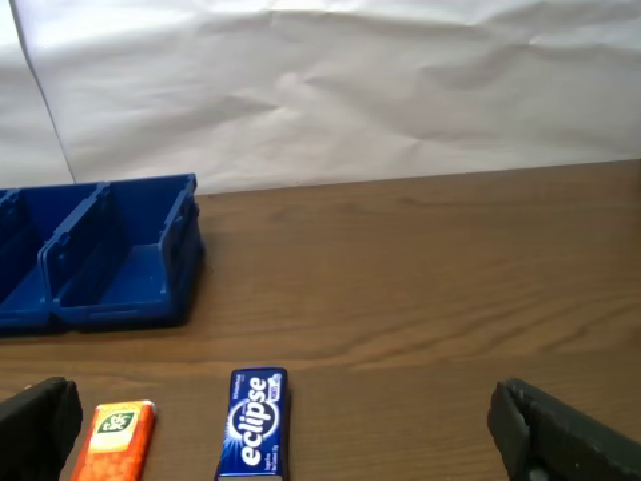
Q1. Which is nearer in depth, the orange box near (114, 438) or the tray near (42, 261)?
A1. The orange box.

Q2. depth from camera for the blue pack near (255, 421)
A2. 0.259 meters.

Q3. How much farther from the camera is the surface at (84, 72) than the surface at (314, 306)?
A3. 0.117 meters.

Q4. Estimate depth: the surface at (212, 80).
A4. 0.528 meters.

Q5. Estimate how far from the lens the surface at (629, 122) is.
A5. 0.620 meters.

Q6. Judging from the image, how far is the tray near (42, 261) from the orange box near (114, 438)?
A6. 0.155 meters.

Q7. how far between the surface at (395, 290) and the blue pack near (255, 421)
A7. 0.194 meters.

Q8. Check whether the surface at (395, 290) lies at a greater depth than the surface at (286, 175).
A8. No.

